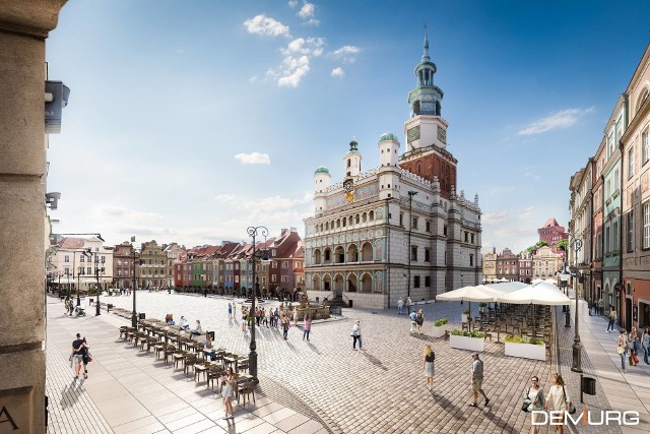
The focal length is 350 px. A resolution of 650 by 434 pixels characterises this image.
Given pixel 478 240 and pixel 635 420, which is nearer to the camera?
pixel 635 420

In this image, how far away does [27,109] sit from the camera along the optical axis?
3.08 m

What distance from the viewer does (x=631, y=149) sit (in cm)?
2280

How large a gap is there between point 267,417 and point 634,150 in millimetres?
26366

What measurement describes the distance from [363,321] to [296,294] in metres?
30.7

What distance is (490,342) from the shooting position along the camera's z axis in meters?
20.2

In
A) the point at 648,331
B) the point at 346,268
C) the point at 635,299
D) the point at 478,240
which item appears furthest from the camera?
the point at 478,240

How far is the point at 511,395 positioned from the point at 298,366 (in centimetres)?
865

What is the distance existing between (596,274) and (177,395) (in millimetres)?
38454

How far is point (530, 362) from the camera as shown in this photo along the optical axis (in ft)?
52.9

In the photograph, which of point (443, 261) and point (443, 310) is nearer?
point (443, 310)

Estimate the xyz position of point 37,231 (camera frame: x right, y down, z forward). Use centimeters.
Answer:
(-260, 13, 312)

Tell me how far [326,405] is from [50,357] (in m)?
16.0

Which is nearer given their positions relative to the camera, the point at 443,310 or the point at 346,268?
the point at 443,310

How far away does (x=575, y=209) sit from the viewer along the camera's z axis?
53.0 meters

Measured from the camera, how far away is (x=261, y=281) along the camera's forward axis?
67438 mm

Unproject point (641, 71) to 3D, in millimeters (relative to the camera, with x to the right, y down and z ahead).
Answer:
(19657, -9024, 21438)

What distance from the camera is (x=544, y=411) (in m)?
9.15

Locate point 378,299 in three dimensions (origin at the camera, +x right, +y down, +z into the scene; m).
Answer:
(6.34, 9.78, 41.03)

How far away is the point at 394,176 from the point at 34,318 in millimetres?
42151

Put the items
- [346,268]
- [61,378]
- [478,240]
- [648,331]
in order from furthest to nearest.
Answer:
[478,240]
[346,268]
[648,331]
[61,378]

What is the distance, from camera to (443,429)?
31.3 feet

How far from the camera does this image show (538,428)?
29.8 ft
